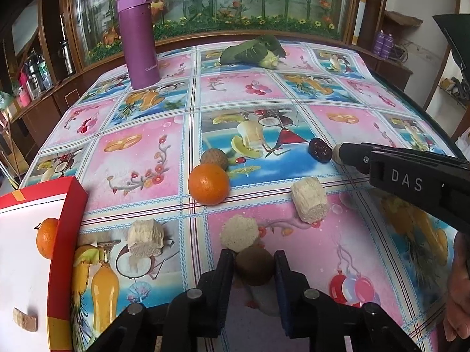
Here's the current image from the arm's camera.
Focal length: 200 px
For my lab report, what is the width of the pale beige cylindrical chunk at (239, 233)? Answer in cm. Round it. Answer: It measures about 2cm.
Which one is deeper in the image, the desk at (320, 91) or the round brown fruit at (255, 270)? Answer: The desk is further.
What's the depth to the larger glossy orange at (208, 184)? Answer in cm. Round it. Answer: That's 14cm.
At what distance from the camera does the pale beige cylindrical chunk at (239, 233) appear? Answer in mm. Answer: 127mm, roughly.
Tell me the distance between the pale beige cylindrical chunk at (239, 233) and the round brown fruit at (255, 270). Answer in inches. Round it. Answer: Straight line: 1in.
